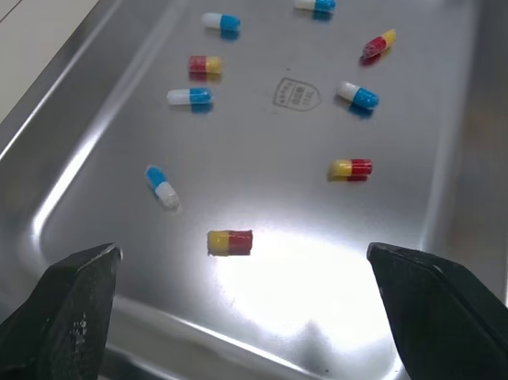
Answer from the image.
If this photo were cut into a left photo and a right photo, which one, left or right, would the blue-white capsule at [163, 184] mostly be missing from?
right
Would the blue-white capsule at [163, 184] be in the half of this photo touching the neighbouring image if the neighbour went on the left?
yes
